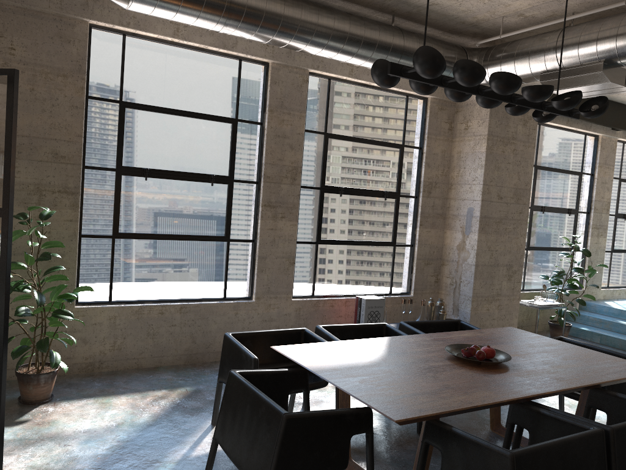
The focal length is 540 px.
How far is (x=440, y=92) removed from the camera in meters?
6.83

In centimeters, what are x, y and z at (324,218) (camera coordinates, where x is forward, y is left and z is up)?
(627, -13, 19)

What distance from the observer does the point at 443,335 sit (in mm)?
4298

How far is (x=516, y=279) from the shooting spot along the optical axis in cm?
713

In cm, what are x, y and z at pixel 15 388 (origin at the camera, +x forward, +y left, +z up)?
(450, 247, -128)

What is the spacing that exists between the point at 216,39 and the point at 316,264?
8.65ft

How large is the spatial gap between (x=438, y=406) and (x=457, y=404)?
4.6 inches

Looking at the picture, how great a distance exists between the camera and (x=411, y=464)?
12.2 feet

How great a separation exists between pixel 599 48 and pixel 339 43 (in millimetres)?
2371

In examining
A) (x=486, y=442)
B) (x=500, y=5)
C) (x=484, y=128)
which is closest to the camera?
(x=486, y=442)

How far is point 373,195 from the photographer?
659cm

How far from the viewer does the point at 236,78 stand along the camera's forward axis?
5564 mm

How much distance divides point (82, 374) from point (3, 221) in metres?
2.51

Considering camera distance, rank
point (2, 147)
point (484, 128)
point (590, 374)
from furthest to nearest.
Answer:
1. point (484, 128)
2. point (590, 374)
3. point (2, 147)

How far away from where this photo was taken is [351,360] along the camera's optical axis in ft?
11.2

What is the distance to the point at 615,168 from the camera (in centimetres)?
918

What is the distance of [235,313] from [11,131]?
3265mm

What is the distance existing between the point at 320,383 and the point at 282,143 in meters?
2.81

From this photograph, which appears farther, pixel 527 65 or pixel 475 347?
pixel 527 65

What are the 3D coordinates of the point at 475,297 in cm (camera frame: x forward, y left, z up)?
(676, -203, -78)

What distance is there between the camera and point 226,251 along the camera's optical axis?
18.6 ft

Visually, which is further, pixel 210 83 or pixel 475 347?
pixel 210 83
